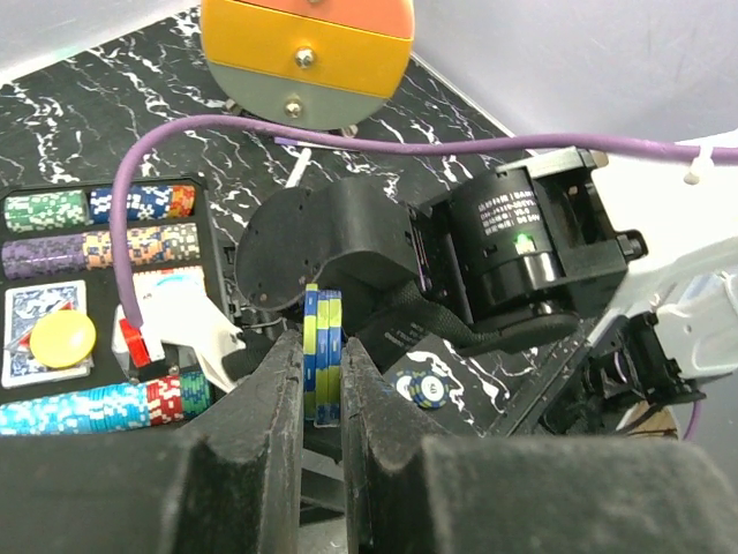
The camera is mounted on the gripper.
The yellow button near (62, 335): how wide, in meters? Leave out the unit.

0.051

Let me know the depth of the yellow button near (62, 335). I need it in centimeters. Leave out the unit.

41.5

